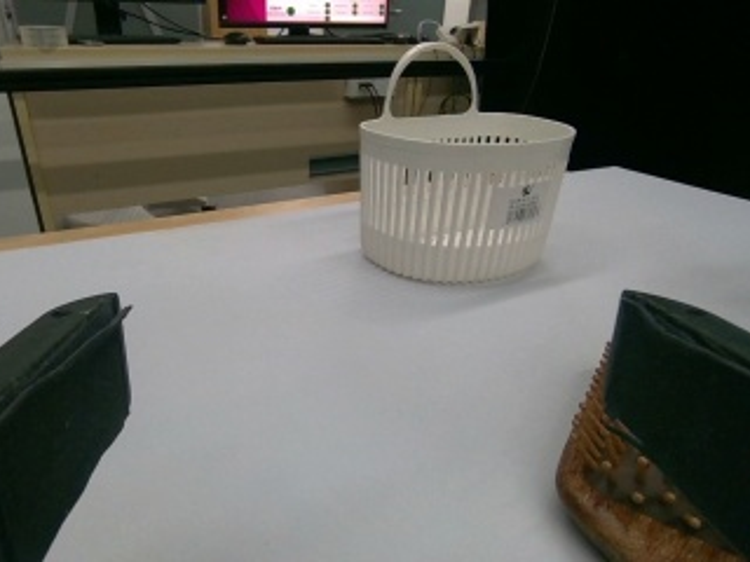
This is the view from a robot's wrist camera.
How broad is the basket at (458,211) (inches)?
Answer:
6.2
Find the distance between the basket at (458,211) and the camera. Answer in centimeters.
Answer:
33.6
